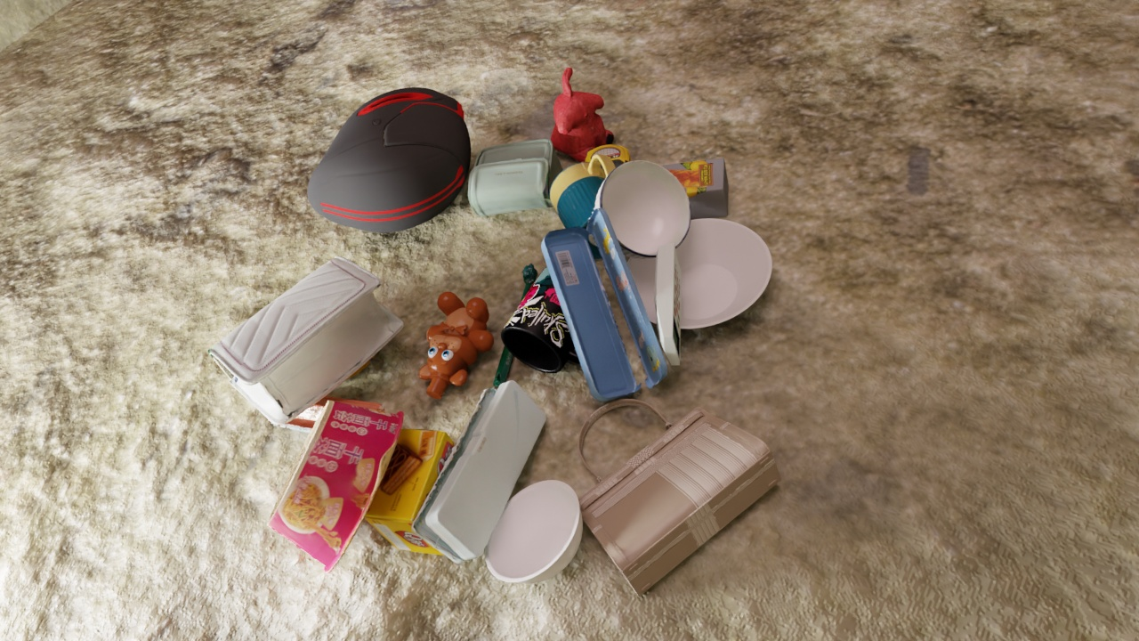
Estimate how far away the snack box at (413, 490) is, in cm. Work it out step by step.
Endpoints: (416, 428), (402, 550)
Actual span ≈ 12.8 cm
Apparent span = √((416 − 402)² + (550 − 428)²) = 123 px
Focal length ≈ 820 px
Depth = focal length × actual span ÷ apparent span = 820 × 12.8 ÷ 123 = 85.3 cm
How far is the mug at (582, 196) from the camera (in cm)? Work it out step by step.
Endpoints: (602, 155), (566, 228)
Actual span ≈ 10.5 cm
Apparent span = √((602 − 566)² + (228 − 155)²) = 81 px
Depth = focal length × actual span ÷ apparent span = 820 × 10.5 ÷ 81 = 106.3 cm
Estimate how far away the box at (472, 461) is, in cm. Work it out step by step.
Endpoints: (523, 389), (442, 554)
Actual span ≈ 19.0 cm
Apparent span = √((523 − 442)² + (554 − 389)²) = 184 px
Depth = focal length × actual span ÷ apparent span = 820 × 19.0 ÷ 184 = 84.7 cm
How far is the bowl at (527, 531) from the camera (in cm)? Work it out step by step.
Endpoints: (534, 482), (534, 582)
Actual span ≈ 9.7 cm
Apparent span = 582 − 482 = 100 px
Depth = focal length × actual span ÷ apparent span = 820 × 9.7 ÷ 100 = 79.5 cm
